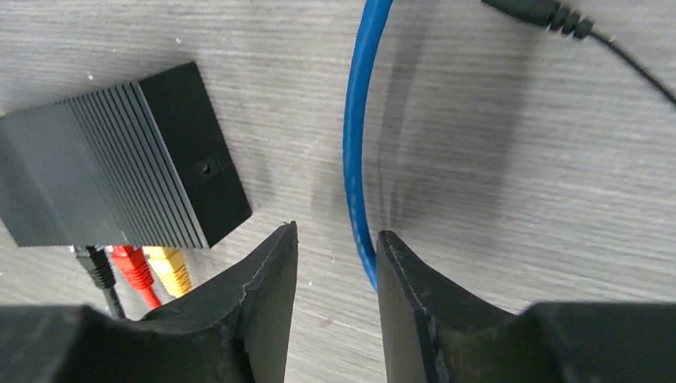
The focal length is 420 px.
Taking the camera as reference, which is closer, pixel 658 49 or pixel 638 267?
pixel 658 49

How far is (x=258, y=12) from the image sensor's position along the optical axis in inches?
5.41

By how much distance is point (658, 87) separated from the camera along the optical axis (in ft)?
0.338

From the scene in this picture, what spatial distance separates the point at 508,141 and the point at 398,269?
54 mm

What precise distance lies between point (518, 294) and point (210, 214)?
0.116 meters

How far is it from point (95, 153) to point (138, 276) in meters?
0.076

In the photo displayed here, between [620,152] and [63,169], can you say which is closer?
[620,152]

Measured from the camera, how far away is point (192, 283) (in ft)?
0.733

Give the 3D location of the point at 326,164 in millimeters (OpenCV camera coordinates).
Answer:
(-4, -10, 154)

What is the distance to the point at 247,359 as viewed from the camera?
0.078 meters

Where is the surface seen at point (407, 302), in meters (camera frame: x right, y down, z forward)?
(0.013, 0.022, 0.082)

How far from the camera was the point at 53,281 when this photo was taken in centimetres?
28.8

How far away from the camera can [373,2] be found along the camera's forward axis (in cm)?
10.3

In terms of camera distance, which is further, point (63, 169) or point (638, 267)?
point (63, 169)

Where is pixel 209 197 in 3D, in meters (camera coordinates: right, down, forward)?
(-0.049, 0.002, 0.160)

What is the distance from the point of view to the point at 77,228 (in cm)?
19.3

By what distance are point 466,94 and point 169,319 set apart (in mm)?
98

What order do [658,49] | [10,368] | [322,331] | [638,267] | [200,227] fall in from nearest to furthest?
[10,368]
[658,49]
[638,267]
[200,227]
[322,331]

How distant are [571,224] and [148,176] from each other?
145 millimetres

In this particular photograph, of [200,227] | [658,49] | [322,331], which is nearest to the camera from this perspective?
[658,49]

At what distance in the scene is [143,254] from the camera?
214 millimetres

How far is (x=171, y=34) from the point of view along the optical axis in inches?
6.12
